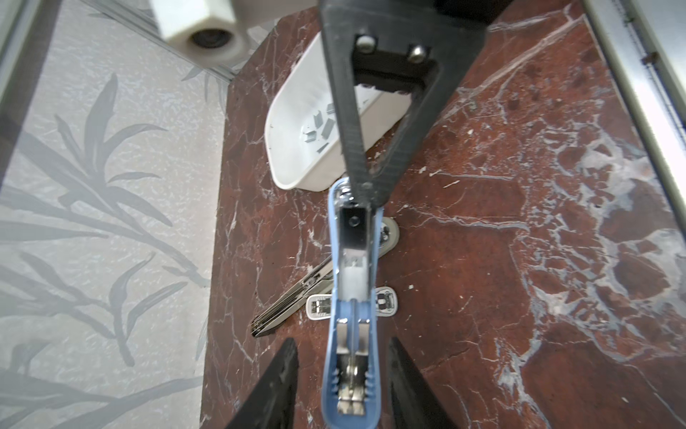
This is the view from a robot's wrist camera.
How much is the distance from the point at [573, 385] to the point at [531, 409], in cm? 3.3 cm
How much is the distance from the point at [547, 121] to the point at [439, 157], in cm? 8.8 cm
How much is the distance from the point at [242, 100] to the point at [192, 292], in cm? 47.7 cm
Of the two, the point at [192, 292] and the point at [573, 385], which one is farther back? the point at [192, 292]
